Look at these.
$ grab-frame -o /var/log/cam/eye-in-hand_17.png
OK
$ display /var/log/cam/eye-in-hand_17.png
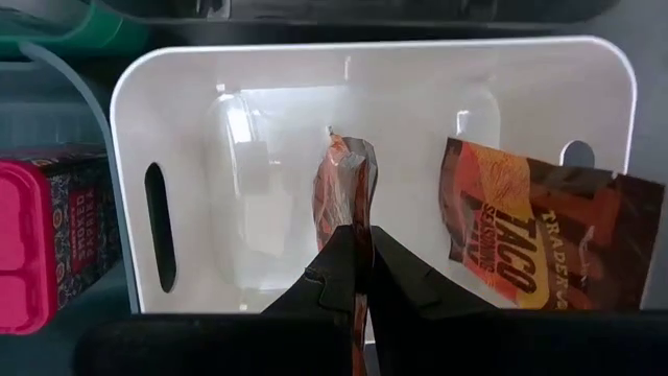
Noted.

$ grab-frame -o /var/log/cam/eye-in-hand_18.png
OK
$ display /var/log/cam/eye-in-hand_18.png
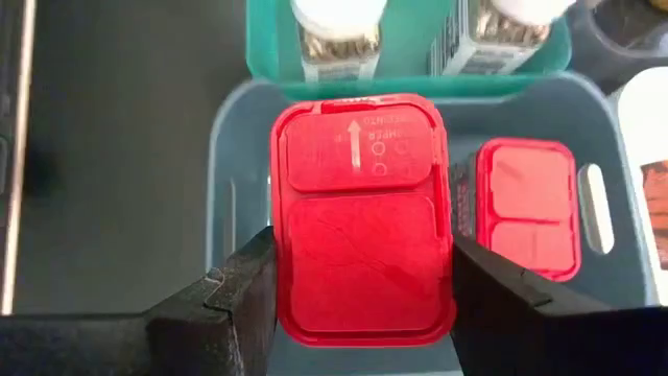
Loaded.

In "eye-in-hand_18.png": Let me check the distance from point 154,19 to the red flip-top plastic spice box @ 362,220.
around 10.6 inches
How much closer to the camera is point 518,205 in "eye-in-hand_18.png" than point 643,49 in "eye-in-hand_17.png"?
2.2 inches
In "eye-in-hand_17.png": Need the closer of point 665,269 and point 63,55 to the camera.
point 63,55
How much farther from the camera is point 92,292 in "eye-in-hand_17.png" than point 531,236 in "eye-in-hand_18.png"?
1.7 inches
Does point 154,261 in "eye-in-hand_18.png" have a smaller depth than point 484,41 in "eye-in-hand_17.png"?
no
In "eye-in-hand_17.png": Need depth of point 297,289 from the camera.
around 2.6 inches
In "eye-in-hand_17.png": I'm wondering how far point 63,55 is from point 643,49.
around 12.5 inches
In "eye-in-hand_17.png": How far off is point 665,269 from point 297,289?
around 12.4 inches
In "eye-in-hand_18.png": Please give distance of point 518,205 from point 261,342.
around 5.4 inches
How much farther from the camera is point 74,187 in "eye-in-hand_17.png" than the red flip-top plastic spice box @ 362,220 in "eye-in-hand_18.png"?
2.0 inches
